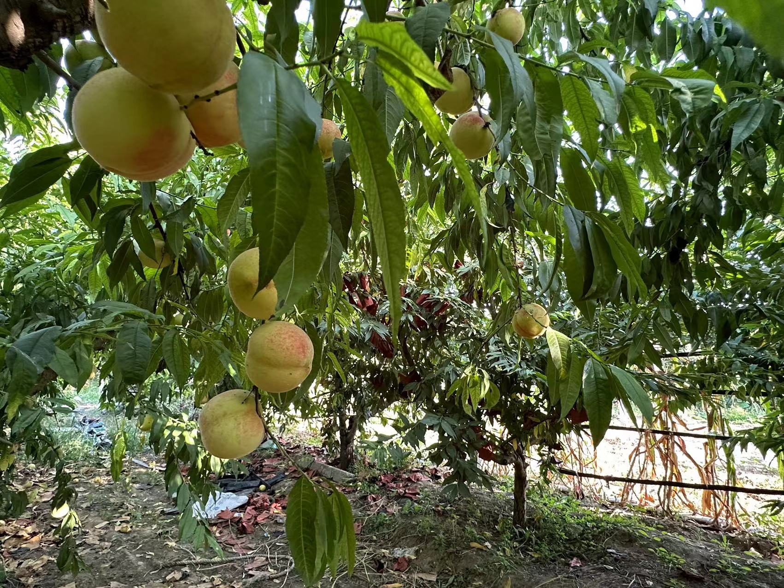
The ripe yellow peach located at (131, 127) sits 0.353 m from the camera.
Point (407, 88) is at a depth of 0.323 m.
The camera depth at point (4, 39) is 0.379 m.
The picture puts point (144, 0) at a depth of 0.317 m.
